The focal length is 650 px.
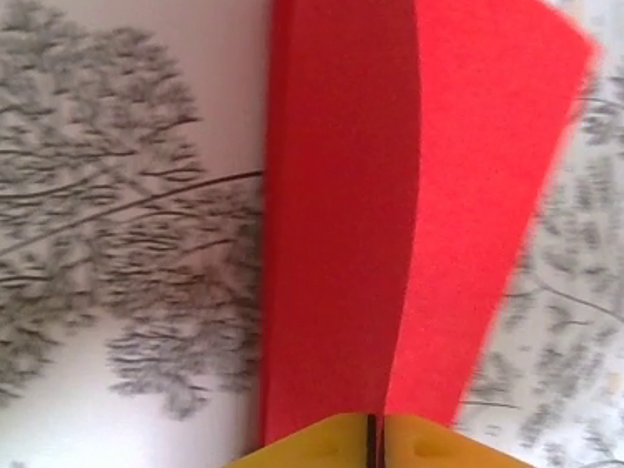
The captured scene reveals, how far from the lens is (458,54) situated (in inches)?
5.59

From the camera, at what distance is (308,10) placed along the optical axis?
109 millimetres

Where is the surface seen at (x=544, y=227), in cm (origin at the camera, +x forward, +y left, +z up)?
(20.1, -7.4, 0.2)

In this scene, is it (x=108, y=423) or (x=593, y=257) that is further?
(x=593, y=257)

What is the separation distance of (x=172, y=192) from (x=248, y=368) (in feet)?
0.130

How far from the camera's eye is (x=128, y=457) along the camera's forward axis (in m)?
0.117

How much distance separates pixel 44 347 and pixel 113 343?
11 millimetres

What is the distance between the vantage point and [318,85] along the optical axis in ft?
0.352

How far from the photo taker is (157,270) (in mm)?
115

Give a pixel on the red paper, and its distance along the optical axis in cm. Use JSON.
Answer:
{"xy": [350, 125], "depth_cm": 9.8}

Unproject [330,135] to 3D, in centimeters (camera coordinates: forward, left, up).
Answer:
(10.5, -0.3, 1.6)

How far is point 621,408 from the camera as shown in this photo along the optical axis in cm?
26.6

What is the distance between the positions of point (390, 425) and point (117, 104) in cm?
6.5

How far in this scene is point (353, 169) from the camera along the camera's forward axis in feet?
0.322

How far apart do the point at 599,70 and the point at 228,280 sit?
0.157 meters

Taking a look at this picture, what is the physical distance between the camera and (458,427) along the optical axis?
18.4 cm

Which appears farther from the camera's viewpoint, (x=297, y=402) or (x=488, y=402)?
(x=488, y=402)

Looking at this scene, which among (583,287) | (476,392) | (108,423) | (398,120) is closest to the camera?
(398,120)
